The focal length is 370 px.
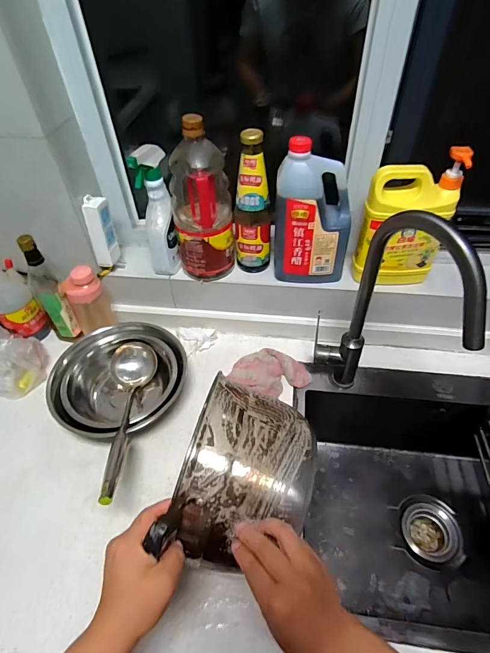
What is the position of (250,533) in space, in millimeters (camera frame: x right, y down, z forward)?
(5, 210, 379)

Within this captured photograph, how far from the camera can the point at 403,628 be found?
19.45 inches

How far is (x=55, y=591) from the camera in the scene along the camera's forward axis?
20.52 inches

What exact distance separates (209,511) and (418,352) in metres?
0.583

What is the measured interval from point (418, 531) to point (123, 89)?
2259mm

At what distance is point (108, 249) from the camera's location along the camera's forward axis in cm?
73.8

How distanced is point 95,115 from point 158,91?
1.680m

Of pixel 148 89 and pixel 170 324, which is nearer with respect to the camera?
pixel 170 324

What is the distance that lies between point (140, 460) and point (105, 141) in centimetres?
58.9

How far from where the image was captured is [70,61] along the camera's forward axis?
1.990 ft

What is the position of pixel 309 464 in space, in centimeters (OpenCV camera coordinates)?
(7.7, 16.5, 44.6)

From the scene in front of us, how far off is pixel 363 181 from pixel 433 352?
388 mm

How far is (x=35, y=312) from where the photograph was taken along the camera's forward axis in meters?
0.795

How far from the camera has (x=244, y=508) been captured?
0.403 metres

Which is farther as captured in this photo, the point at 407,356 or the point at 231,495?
the point at 407,356

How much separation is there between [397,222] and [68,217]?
58.2cm

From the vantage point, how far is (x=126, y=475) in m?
0.640

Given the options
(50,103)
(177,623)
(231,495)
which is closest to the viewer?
(231,495)

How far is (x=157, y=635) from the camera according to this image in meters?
0.502

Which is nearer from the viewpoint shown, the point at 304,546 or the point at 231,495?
the point at 304,546

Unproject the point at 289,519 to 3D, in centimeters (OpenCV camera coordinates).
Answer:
(5.0, 21.4, 41.4)

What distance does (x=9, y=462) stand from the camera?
657mm

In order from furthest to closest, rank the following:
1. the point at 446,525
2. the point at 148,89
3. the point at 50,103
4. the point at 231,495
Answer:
the point at 148,89, the point at 446,525, the point at 50,103, the point at 231,495
